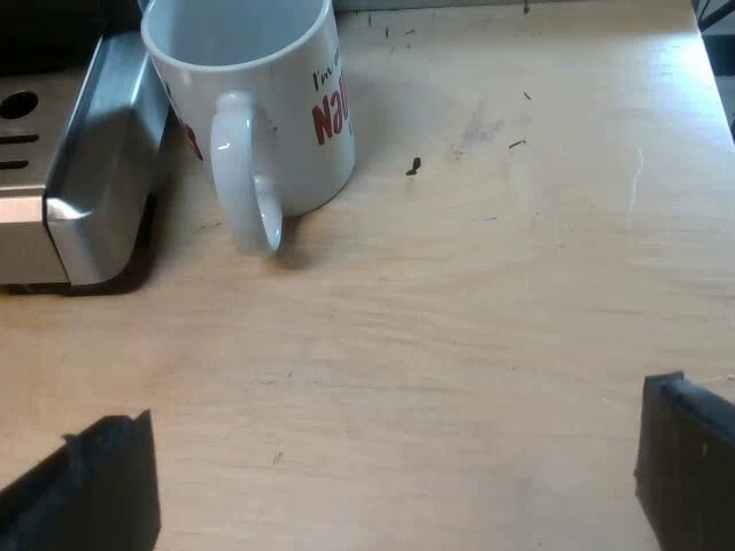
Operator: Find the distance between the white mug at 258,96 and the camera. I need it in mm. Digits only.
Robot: 288
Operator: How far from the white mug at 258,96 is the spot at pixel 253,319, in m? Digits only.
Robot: 0.100
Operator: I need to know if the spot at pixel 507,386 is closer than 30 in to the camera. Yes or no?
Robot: yes
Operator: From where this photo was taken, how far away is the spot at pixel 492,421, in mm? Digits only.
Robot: 288
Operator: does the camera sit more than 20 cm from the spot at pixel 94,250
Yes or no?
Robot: yes
